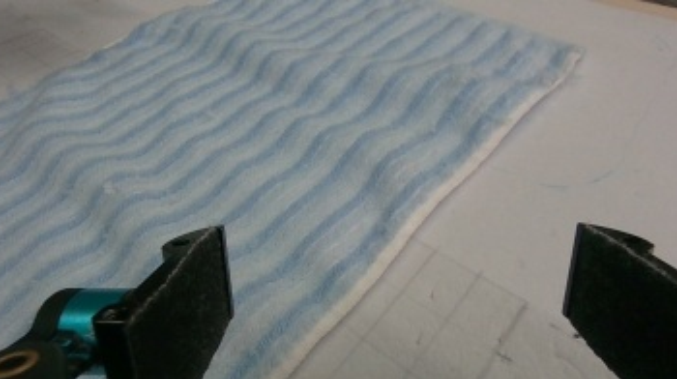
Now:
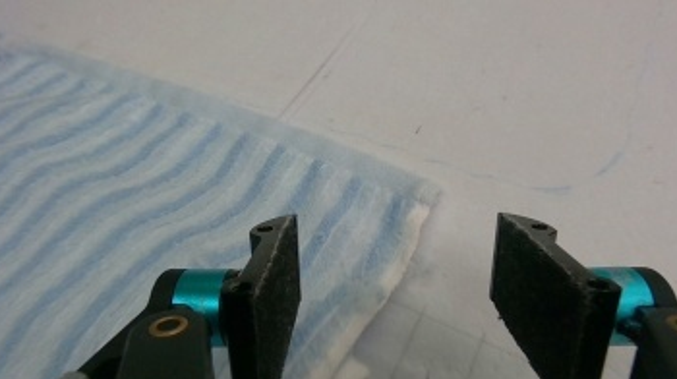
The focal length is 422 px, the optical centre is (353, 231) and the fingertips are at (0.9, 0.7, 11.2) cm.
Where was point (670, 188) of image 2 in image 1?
[647, 200]
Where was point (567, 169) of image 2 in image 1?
[567, 174]
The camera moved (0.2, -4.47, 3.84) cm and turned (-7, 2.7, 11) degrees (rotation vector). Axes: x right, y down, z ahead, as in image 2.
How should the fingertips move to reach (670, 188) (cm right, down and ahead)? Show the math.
In image 1: (647, 200)
Lens distortion: small
With the camera's turn undone = (647, 200) rotated by (7, -2.7, -11) degrees = (609, 96)
Parallax in y = 96 - 188 = -92 px
Pixels from centre = 96 - 231 = -135 px
Depth = (focal length × move down - pixels from centre × move ahead) / parallax = (422 × (-4.47) - (-135) × 3.84) / (-92) = (-1886.34 - (-518.4)) / (-92) = -1367.94 / (-92) = 14.9 cm
Right of the camera = (x - centre x) × depth / focal length = (670 - 353) × 14.9 / 422 = 11.2 cm
Down from the camera = (y - centre y) × depth / focal length = (188 - 231) × 14.9 / 422 = -1.5 cm
From the fingertips = (right, down, depth) - fingertips = (11.2, -1.5, 14.9) - (0.9, 0.7, 11.2) = (10.3, -2.2, 3.7) cm
Would closing now pinch that exact spot? no
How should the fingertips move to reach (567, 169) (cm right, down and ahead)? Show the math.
In image 1: (567, 174)
Lens distortion: small
With the camera's turn undone = (567, 174) rotated by (7, -2.7, -11) degrees = (529, 84)
Parallax in y = 84 - 169 = -85 px
Pixels from centre = 84 - 231 = -147 px
Depth = (focal length × move down - pixels from centre × move ahead) / parallax = (422 × (-4.47) - (-147) × 3.84) / (-85) = (-1886.34 - (-564.48)) / (-85) = -1321.86 / (-85) = 15.6 cm
Right of the camera = (x - centre x) × depth / focal length = (567 - 353) × 15.6 / 422 = 7.9 cm
Down from the camera = (y - centre y) × depth / focal length = (169 - 231) × 15.6 / 422 = -2.3 cm
From the fingertips = (right, down, depth) - fingertips = (7.9, -2.3, 15.6) - (0.9, 0.7, 11.2) = (7.0, -3.0, 4.4) cm
Would closing now pinch that exact spot? no
